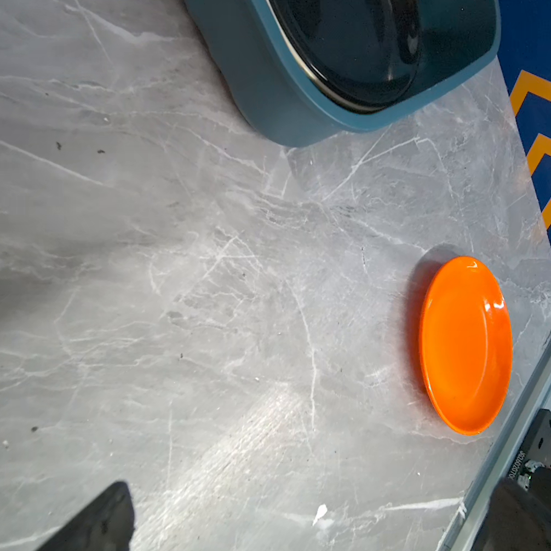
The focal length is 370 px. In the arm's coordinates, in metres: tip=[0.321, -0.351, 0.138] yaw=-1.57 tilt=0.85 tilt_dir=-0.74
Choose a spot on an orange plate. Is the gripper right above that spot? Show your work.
Orange plate: at (465, 344)
Spot straight below the gripper: (166, 423)
Error right in the picture ≈ 0.278 m
Error up in the picture ≈ 0.034 m
Picture right, in the arm's axes = (cos(yaw), sin(yaw)) = (cos(-1.57), sin(-1.57)) = (0.001, -1.000)
Picture up, in the arm's axes = (-sin(yaw), cos(yaw)) = (1.000, 0.001)
Move = error right × picture right + error up × picture up = 0.278 × (0.001, -1.000) + 0.034 × (1.000, 0.001) = (0.034, -0.278) m
Goal = tip + move = (0.321, -0.351) + (0.034, -0.278) = (0.355, -0.629) m
Distance to move = √(0.034² + (-0.278)²) = 0.280 m
Lined up (within 0.02 m)? 0.280 ≥ 0.02, so no
